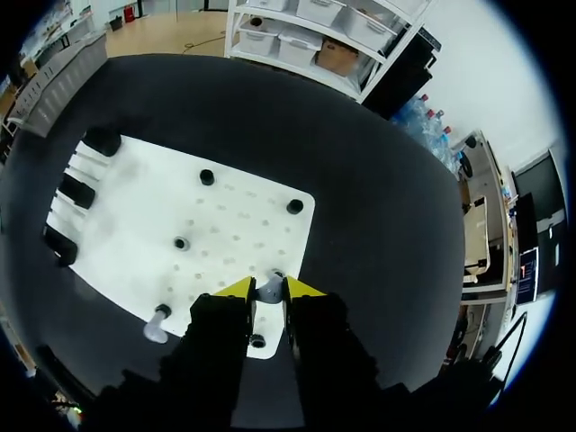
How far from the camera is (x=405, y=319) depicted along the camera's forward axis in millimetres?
170

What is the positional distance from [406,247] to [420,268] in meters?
0.04

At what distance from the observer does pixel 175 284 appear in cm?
13.1

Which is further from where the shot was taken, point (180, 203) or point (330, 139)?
point (330, 139)

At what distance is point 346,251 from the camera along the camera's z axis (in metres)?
0.17

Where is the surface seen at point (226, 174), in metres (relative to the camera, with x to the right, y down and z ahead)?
(-0.045, -0.032, 0.164)

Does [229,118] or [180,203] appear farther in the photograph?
[229,118]

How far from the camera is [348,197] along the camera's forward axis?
19.2cm

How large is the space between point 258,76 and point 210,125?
11.2 centimetres

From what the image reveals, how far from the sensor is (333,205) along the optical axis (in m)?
0.18

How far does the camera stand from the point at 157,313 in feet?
0.35

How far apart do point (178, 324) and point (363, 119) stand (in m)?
0.33

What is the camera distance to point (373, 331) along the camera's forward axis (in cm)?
15.8

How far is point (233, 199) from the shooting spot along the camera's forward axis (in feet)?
0.53

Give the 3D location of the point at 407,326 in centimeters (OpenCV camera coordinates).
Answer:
(16.9, 15.1, 16.8)

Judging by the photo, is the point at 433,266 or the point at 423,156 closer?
the point at 433,266

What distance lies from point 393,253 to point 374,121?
0.20 m

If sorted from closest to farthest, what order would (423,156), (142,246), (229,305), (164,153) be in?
(229,305)
(142,246)
(164,153)
(423,156)

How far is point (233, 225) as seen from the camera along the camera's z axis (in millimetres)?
155

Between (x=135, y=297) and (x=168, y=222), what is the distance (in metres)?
0.08

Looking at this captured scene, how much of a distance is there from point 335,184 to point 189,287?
17.0 cm

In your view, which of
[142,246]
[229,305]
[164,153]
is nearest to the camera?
[229,305]

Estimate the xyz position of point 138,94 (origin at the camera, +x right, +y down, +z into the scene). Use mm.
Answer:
(-189, -157, 171)
